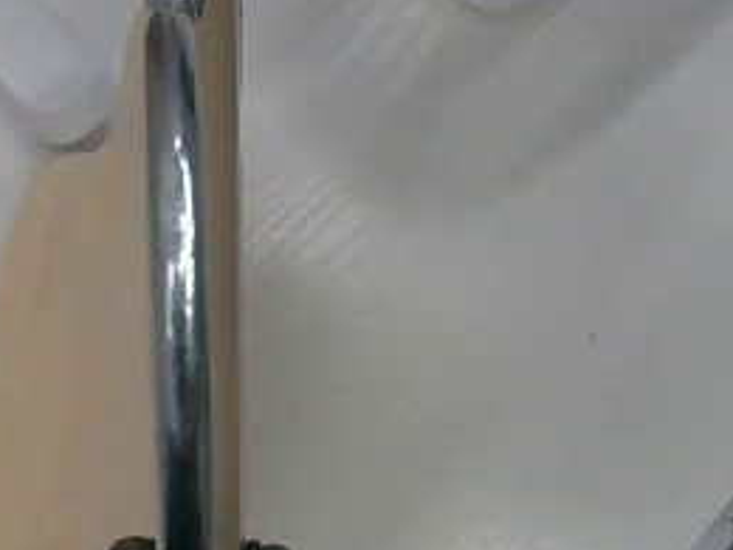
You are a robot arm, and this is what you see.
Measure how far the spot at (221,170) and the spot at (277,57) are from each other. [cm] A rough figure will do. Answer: It's about 31 cm.
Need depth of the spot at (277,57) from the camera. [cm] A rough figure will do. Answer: Approximately 43 cm.
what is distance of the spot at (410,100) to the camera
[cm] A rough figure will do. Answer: That's 44 cm.
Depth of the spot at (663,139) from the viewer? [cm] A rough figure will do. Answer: 46 cm or so.
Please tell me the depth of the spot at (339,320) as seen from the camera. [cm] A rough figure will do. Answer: The spot at (339,320) sits about 40 cm away.
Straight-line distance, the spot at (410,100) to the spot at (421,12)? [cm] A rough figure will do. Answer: They're about 4 cm apart.
